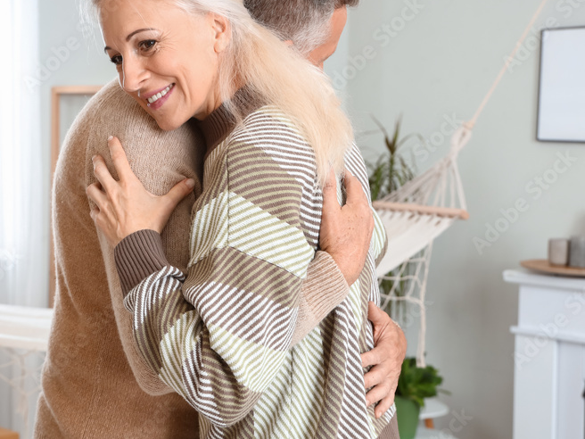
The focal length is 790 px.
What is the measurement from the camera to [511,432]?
119 inches

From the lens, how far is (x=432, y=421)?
3036mm

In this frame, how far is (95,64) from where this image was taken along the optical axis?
10.9 feet

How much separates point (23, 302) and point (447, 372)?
1.69 m

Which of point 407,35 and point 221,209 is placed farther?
point 407,35

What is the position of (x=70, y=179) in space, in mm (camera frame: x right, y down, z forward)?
(-273, -49, 976)

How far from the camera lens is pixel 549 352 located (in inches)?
104

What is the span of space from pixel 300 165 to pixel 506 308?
91.8 inches

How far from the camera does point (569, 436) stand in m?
2.66

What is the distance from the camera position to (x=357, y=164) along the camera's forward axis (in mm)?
1028

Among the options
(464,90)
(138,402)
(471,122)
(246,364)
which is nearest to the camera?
(246,364)

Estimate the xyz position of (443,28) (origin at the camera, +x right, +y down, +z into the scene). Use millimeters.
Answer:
(603, -763, 3116)

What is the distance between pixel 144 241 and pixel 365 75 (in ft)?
8.71

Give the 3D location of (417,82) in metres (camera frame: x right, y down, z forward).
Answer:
(0.51, -0.56, 3.21)

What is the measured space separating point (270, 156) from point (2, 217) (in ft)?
8.13

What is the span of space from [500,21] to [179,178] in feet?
7.64

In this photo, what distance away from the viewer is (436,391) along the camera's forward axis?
302 cm

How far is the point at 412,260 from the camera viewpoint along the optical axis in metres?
2.86

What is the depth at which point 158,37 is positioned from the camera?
881 mm

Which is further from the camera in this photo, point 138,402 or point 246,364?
point 138,402

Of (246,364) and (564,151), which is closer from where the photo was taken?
(246,364)

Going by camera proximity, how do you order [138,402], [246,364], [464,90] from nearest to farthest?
[246,364], [138,402], [464,90]

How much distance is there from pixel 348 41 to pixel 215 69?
8.35 ft
